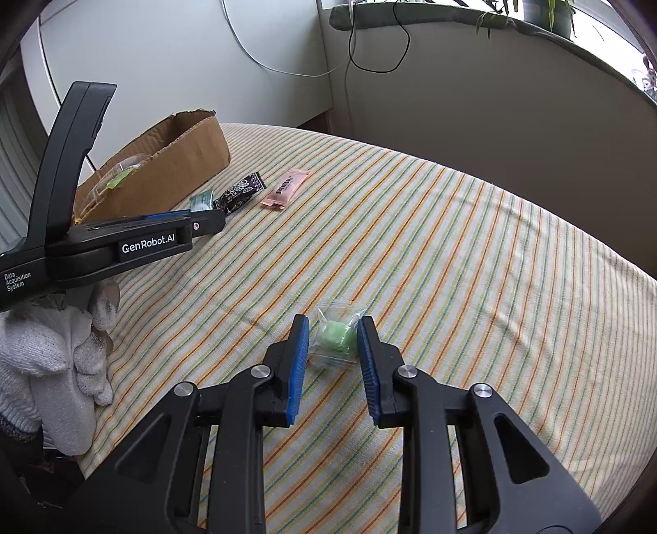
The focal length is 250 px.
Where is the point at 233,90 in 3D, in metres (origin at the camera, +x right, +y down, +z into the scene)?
(-0.197, -0.345, 0.406)

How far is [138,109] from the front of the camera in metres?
0.274

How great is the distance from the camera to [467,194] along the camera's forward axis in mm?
175

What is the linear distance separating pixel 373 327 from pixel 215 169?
0.768 ft

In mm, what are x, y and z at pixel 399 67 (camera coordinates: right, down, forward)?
(159, -442, 443)

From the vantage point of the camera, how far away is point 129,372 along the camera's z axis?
117mm

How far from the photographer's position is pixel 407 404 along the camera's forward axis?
0.066 m

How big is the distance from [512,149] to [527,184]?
90mm

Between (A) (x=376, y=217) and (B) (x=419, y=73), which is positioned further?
(B) (x=419, y=73)

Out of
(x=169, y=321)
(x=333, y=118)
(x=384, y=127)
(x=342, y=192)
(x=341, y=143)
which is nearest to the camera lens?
(x=169, y=321)

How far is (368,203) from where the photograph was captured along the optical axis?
18.2 cm

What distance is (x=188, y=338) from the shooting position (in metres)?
0.133

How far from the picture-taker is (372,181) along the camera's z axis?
0.198 meters

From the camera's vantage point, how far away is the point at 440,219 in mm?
164

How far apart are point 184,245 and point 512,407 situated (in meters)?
0.189

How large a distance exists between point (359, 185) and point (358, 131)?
552mm

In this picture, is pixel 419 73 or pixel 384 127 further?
pixel 384 127

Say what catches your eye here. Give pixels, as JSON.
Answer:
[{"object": "white knit glove", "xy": [53, 357]}]
